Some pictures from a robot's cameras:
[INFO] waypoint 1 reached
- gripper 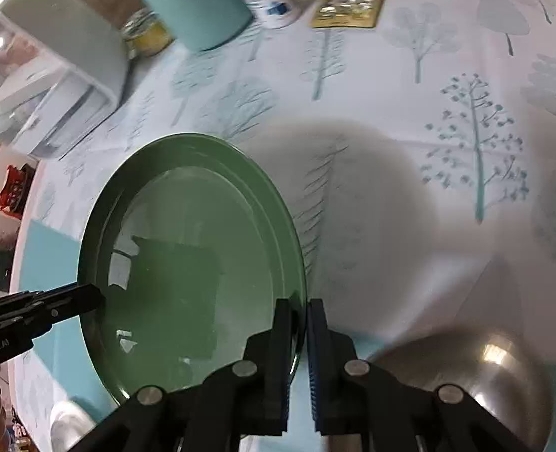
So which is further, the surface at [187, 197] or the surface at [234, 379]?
the surface at [187, 197]
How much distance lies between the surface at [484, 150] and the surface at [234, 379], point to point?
roughly 220 mm
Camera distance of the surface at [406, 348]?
roughly 127 mm
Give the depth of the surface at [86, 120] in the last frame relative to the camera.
roughly 405 mm
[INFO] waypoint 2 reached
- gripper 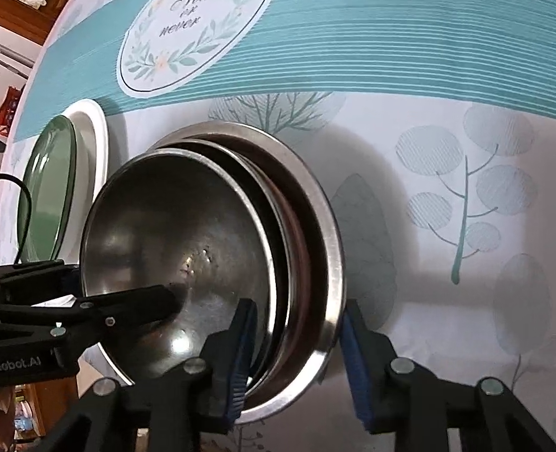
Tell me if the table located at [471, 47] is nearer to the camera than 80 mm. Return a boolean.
false
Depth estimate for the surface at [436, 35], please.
roughly 149 mm
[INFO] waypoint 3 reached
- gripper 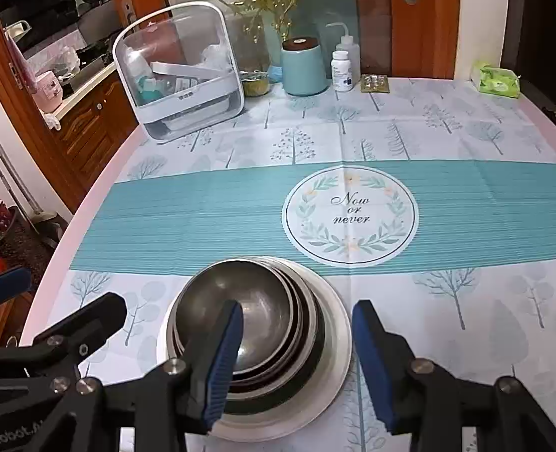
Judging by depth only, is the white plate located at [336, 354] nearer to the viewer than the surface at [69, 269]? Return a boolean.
true
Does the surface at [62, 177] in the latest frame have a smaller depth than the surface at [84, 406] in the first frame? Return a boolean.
false
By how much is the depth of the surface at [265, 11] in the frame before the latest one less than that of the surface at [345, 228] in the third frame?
222 mm
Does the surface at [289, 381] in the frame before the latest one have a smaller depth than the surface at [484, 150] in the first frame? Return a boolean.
true
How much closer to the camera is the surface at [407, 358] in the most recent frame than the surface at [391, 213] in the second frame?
76 mm
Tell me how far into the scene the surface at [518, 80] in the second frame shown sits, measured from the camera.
roughly 126 mm
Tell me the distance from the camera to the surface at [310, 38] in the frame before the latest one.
roughly 185 mm
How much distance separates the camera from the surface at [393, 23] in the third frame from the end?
roughly 243 mm
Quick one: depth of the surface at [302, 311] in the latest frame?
roughly 271 mm
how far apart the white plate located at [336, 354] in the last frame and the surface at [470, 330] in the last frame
roughly 165 mm
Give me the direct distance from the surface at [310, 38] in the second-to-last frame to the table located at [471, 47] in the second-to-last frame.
roughly 110 mm
